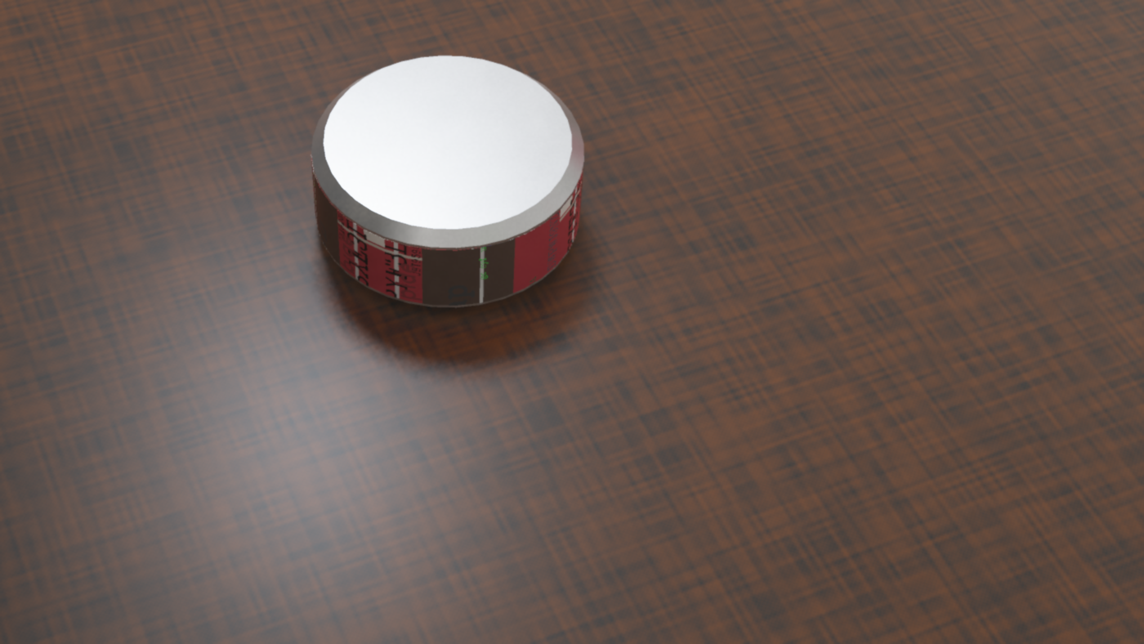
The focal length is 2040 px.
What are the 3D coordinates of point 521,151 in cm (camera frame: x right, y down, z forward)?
(-1.6, -5.3, 63.1)

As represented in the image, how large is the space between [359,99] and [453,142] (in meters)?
0.035

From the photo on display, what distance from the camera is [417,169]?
2.045 feet

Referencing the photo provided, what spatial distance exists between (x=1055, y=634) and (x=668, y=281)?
0.539 feet

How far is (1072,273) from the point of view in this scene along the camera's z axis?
65.6 cm

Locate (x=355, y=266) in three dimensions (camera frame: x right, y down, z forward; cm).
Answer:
(-6.7, -1.7, 62.9)

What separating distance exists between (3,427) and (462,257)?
14.3 cm

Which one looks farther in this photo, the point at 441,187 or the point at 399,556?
the point at 441,187

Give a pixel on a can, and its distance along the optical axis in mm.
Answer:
(447,181), 621 mm

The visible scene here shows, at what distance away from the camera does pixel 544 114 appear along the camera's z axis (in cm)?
64.2

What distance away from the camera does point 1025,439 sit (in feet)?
2.003

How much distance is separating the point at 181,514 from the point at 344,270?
10.0cm

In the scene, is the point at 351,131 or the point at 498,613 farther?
the point at 351,131

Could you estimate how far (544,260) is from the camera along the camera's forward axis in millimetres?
632

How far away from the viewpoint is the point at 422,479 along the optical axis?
59.0 cm

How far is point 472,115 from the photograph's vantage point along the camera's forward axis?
64.0 cm

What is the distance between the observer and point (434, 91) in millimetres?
647

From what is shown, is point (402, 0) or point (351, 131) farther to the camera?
point (402, 0)
